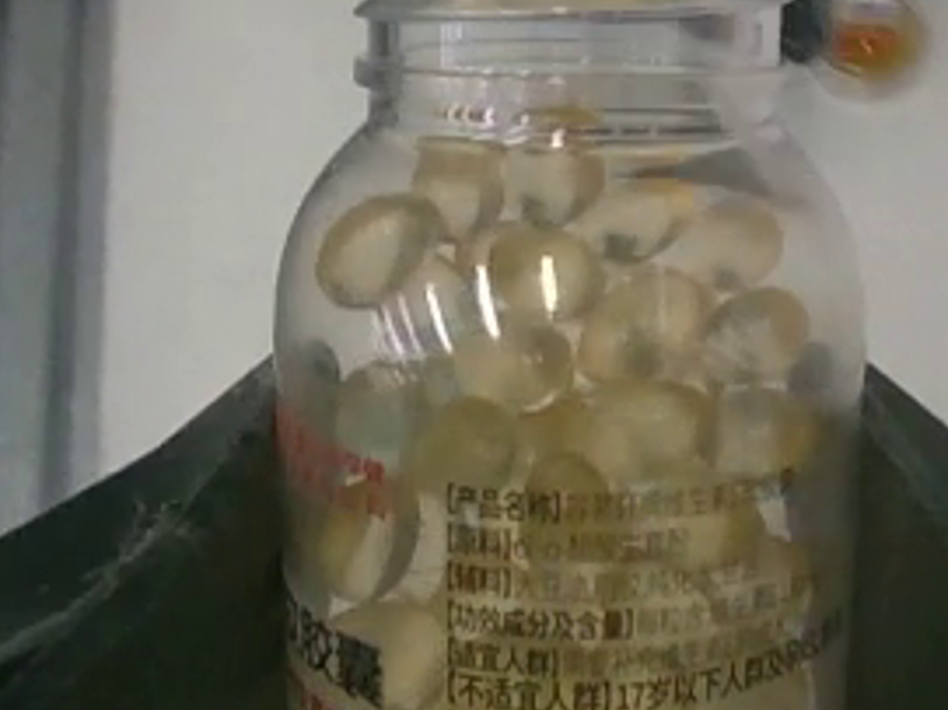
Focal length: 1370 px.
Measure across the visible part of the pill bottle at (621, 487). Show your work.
True span ~ 4.7 cm
Edge pixels: (285, 487), (855, 487)
Apparent span = 855 - 285 = 570 px
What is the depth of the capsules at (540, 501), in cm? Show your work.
True span ~ 4.0 cm
Edge pixels: (291, 519), (797, 484)
Apparent span = sqrt((797 - 291)**2 + (519 - 484)**2) = 507 px
Distance = focal length * true span / apparent span = 1370 * 4.0 / 507 = 10.8 cm
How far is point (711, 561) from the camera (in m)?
0.100
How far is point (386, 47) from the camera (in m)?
0.107
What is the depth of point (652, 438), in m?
0.098
